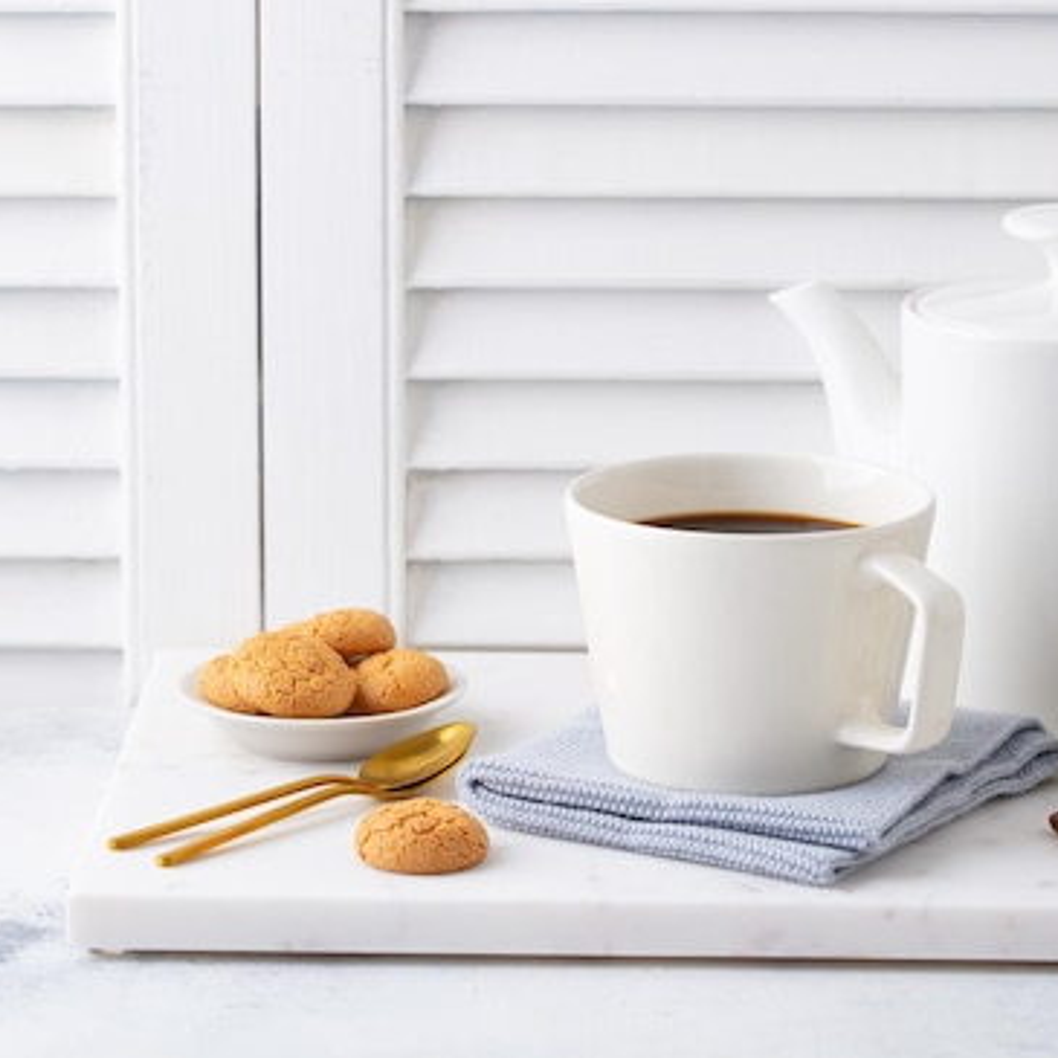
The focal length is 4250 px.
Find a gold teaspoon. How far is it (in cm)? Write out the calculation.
Pixel: (369, 778)
Edge pixels: (111, 844), (473, 740)
Span in pixels = sqrt((473 - 111)^2 + (844 - 740)^2) = 377 px
True span: about 10.7 cm
Depth = focal length * true span / span in pixels = 4250 * 10.7 / 377 = 120.6 cm
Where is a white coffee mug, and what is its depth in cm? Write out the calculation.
Pixel: (760, 621)
Edge pixels: (575, 566), (957, 676)
Span in pixels = sqrt((957 - 575)^2 + (676 - 566)^2) = 398 px
True span: about 10.8 cm
Depth = focal length * true span / span in pixels = 4250 * 10.8 / 398 = 115.3 cm
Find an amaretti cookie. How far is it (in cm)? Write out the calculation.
Pixel: (421, 836)
Edge pixels: (357, 836), (485, 839)
Span in pixels = sqrt((485 - 357)^2 + (839 - 836)^2) = 128 px
True span: about 3.4 cm
Depth = focal length * true span / span in pixels = 4250 * 3.4 / 128 = 112.9 cm
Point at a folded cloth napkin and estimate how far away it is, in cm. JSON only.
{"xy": [743, 821], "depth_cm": 114.4}
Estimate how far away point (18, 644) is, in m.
1.35
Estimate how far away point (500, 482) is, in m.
1.33
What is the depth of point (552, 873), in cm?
113.9
